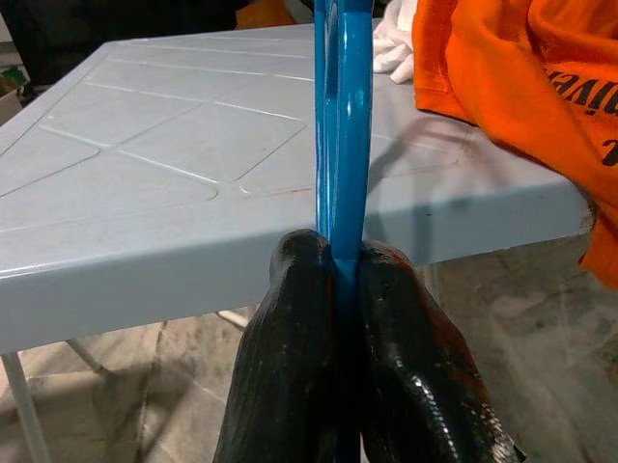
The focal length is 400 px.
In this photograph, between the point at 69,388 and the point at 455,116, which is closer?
the point at 455,116

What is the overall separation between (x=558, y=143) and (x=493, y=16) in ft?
0.300

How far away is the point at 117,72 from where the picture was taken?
1.610 ft

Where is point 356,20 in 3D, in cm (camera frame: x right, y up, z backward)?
(0.7, 3.9, -7.2)

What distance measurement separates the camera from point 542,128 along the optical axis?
8.47 inches

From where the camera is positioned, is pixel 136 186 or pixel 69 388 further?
pixel 69 388

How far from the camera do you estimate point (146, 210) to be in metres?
0.186

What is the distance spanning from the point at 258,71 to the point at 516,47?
12.22 inches

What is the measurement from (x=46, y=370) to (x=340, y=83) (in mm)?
1118

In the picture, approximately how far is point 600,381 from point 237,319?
87.3 centimetres

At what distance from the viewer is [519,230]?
20.5 cm

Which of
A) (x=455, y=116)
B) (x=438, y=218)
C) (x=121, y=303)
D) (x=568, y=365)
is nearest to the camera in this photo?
(x=121, y=303)

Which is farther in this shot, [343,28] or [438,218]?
[438,218]

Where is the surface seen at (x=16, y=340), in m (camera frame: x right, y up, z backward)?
(-0.119, -0.043, -0.152)

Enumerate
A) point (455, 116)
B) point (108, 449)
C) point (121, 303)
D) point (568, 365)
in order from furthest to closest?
point (568, 365)
point (108, 449)
point (455, 116)
point (121, 303)

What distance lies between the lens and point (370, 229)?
18.3cm

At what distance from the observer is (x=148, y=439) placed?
2.643 ft

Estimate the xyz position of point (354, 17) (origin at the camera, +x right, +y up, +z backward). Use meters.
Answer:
(0.007, 0.040, -0.072)

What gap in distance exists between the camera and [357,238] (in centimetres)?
7.6

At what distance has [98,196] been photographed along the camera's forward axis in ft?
0.655

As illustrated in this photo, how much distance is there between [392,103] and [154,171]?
0.198 metres

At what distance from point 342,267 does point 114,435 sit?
0.953 metres

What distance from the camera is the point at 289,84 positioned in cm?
40.0
